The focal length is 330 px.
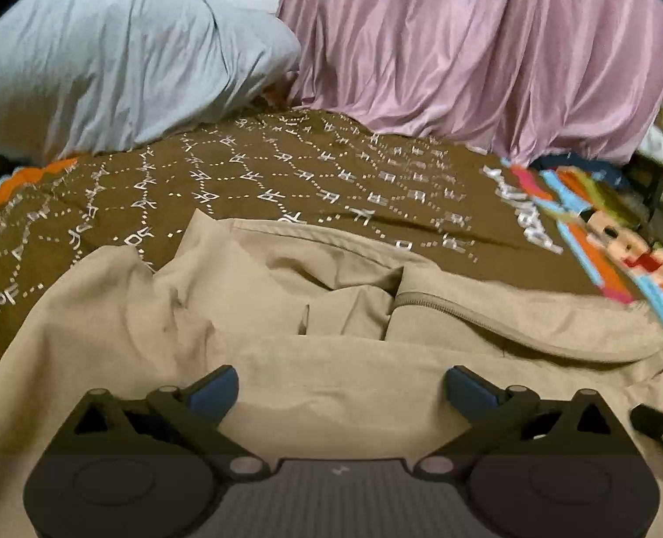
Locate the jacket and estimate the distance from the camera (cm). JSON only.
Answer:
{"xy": [339, 383], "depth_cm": 13.5}

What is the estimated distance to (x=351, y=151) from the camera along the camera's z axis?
0.580 meters

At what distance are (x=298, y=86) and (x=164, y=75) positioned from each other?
761 mm

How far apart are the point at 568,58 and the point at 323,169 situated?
4.033ft

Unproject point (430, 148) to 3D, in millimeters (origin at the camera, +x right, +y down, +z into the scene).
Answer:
(249, -311, 759)

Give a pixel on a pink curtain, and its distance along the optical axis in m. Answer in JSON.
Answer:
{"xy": [470, 59], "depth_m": 0.852}

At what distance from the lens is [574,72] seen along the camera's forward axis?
831mm

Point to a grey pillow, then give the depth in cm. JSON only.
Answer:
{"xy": [119, 63], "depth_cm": 38.2}

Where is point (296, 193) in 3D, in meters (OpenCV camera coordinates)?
(-0.043, -0.092, 0.386)

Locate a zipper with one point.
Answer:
(444, 306)

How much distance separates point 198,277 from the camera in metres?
0.180

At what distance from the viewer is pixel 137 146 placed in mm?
476

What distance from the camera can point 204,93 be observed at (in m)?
0.548

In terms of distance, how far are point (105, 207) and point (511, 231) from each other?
0.540 meters

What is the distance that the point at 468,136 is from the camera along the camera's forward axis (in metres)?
1.064

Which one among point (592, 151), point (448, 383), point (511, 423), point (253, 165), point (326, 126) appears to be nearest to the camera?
point (511, 423)

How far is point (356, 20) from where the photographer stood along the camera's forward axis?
0.878m

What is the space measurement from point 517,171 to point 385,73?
51.1 cm

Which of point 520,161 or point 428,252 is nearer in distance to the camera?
point 428,252

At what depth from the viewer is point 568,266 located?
0.386m

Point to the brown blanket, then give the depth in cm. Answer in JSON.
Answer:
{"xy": [294, 182], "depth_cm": 41.6}

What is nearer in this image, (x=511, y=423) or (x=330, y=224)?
(x=511, y=423)
